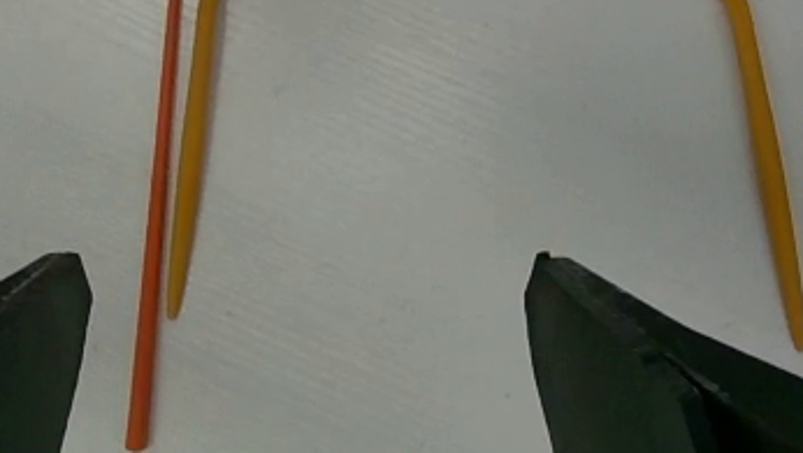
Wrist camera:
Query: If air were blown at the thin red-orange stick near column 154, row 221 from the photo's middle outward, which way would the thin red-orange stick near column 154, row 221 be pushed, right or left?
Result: left
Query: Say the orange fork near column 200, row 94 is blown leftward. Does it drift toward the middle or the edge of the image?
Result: the edge
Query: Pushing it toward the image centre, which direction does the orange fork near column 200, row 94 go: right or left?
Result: right
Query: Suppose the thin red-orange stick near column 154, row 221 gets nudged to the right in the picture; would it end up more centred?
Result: yes
